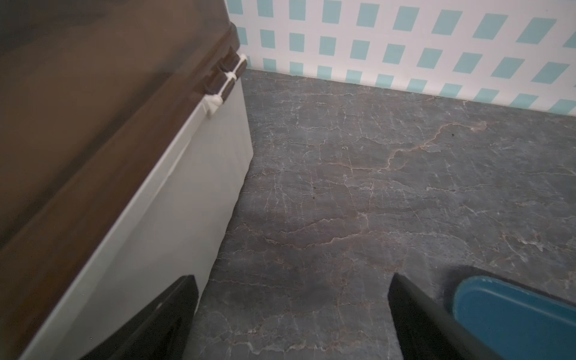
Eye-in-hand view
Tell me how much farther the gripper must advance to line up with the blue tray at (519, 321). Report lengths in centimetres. Roughly 3.4 cm
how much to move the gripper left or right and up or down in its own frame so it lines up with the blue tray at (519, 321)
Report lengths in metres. 0.187 m to the right; 0.088 m down
